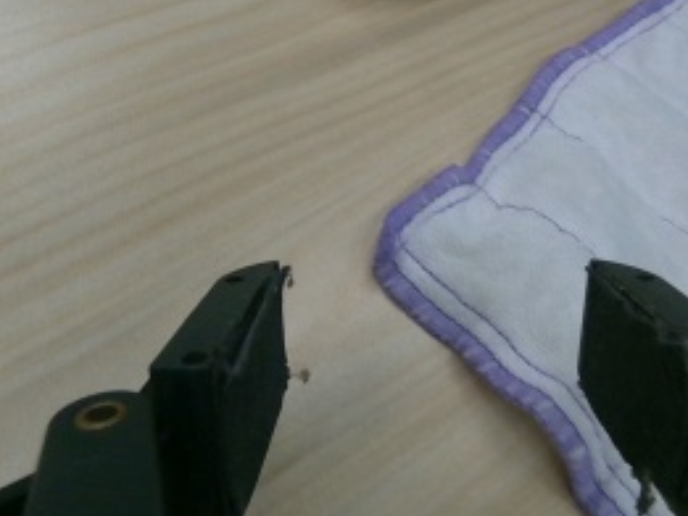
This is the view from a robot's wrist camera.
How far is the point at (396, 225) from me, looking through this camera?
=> Looks like 16.1 centimetres.
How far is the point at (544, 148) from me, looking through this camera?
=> Looks like 18.2 centimetres.
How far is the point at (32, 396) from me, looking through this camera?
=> Looks like 13.2 centimetres.
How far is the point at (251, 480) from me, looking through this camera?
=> Looks like 7.9 centimetres.
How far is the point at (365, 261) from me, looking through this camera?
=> Looks like 15.6 centimetres.
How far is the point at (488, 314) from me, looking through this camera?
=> Looks like 15.2 centimetres.
